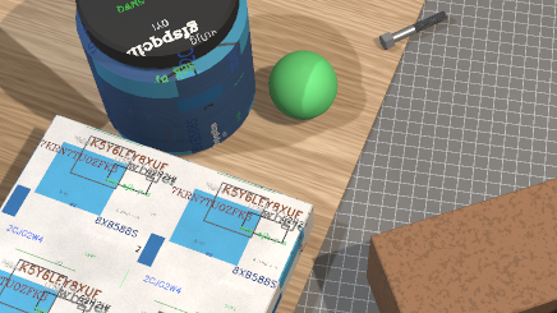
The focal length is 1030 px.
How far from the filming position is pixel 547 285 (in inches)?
19.46

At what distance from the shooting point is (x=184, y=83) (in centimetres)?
52.9

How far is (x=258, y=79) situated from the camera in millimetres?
621

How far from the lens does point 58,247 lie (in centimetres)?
54.3

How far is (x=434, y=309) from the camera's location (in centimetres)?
49.1

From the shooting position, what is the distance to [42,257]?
0.540m

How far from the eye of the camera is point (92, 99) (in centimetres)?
61.8
